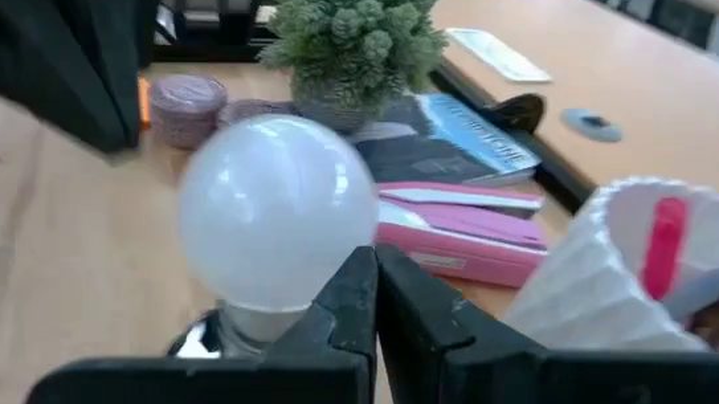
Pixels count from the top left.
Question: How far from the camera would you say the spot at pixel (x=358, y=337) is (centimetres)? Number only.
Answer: 6.3

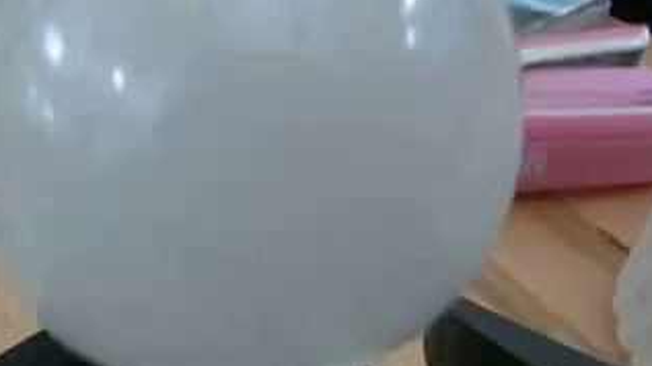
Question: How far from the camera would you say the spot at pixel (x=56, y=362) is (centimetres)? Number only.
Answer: 7.5

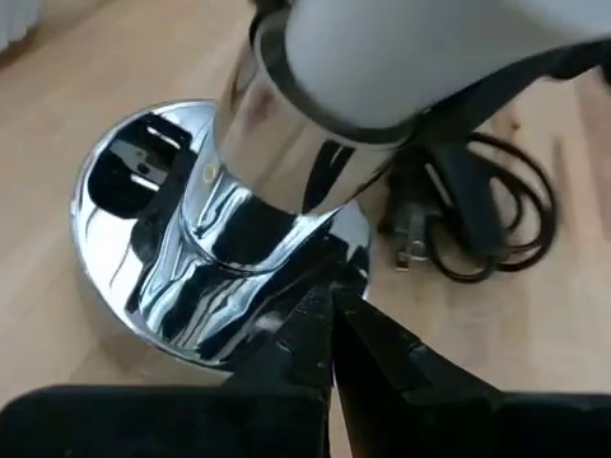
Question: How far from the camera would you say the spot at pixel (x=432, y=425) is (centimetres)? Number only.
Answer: 4.9

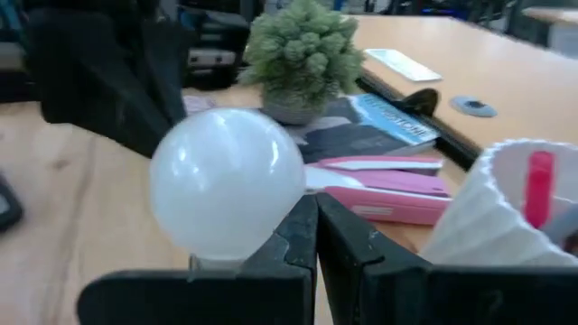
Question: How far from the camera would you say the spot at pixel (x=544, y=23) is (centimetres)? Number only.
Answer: 195.4

